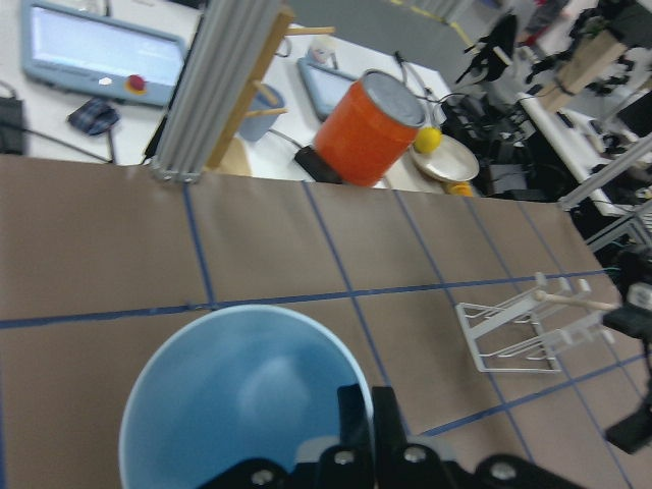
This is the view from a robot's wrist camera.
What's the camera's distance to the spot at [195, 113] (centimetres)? Roughly 62.1 centimetres.
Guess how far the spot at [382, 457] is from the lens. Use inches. Around 4.8 inches.
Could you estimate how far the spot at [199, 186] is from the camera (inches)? Approximately 28.9 inches.
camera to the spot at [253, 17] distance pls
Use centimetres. 52.5 centimetres from the camera.
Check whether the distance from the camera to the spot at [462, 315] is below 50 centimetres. no
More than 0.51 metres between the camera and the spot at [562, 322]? yes
